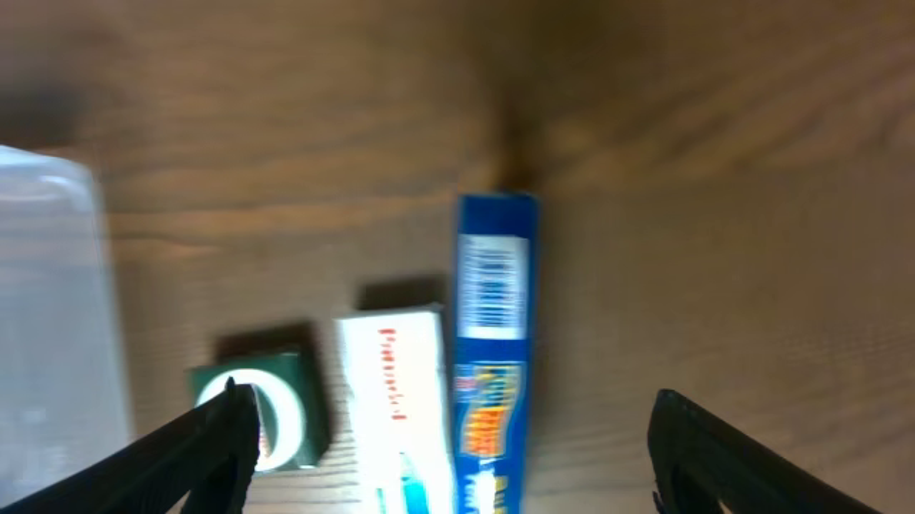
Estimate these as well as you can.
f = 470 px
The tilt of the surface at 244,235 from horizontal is 0 deg.
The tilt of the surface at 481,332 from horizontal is 5 deg.
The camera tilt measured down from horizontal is 85 deg.
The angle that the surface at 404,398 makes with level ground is 2 deg.
